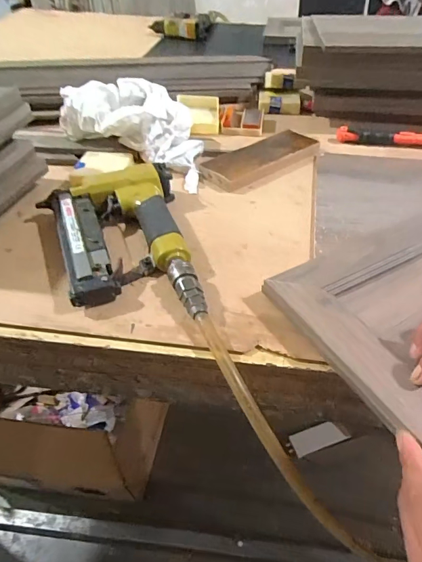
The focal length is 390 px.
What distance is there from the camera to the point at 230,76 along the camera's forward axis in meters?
0.729

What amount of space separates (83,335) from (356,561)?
0.886 m

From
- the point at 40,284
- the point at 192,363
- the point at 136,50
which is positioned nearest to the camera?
the point at 192,363

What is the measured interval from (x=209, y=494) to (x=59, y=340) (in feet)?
2.724

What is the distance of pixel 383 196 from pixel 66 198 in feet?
1.250

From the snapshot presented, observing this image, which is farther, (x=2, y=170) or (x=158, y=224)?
(x=2, y=170)

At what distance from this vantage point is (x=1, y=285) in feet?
1.334

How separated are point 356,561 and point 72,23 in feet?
5.175

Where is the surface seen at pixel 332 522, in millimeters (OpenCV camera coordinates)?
(104, 207, 311)

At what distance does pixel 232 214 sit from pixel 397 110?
0.370 m

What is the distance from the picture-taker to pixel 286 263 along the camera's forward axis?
0.414 metres

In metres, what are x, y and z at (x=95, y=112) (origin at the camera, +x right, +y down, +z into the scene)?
(-0.154, -0.226, 0.569)

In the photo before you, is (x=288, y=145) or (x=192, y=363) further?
(x=288, y=145)

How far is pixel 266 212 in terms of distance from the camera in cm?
47.8

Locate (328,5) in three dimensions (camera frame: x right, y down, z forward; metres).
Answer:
(0.704, -1.613, 2.365)

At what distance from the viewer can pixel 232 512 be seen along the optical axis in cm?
95.5

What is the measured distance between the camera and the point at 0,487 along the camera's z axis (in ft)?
3.500

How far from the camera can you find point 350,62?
58.9 cm

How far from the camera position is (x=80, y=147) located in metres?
0.596

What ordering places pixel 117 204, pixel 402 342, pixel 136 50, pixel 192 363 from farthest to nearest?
pixel 136 50 → pixel 117 204 → pixel 192 363 → pixel 402 342

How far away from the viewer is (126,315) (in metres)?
0.364

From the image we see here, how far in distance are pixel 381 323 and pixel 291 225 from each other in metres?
0.180
